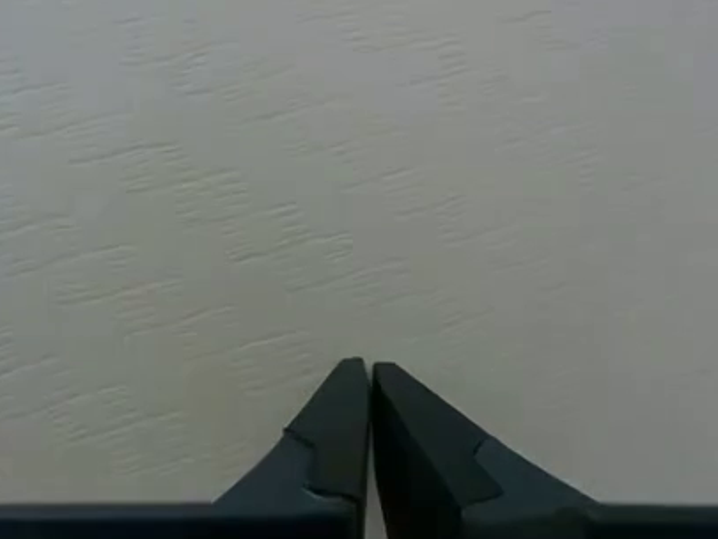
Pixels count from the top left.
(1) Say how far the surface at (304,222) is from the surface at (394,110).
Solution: Somewhere around 2.8 centimeters.
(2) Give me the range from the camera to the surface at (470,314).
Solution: I'd say 11.4 centimeters.
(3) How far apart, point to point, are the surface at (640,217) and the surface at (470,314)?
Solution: Approximately 4.3 centimeters.
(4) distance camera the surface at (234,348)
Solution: Its depth is about 10.5 centimeters.
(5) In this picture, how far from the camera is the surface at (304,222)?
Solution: It's 10.9 centimeters away.
